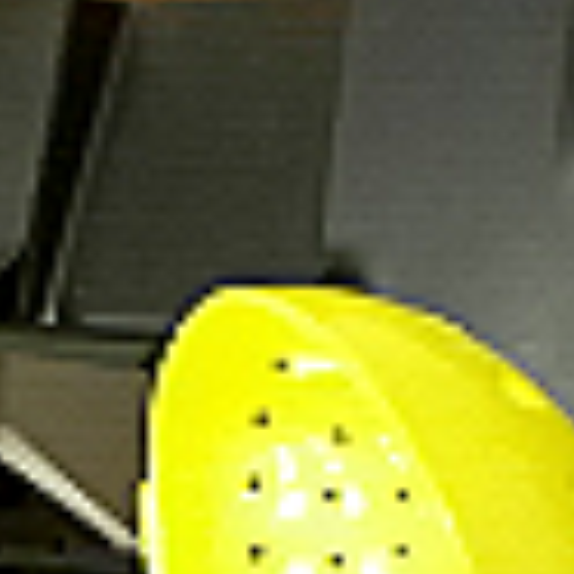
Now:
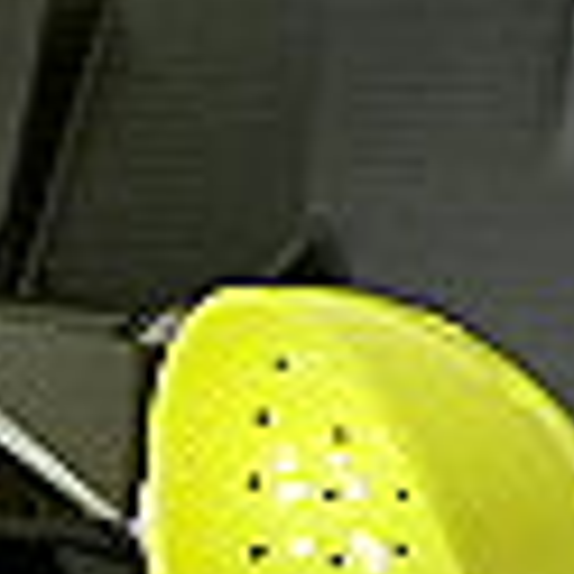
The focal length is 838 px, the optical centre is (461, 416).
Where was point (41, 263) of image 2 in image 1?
[62, 292]
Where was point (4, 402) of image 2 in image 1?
[32, 438]
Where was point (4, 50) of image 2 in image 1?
[23, 77]
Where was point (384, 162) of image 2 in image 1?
[402, 186]
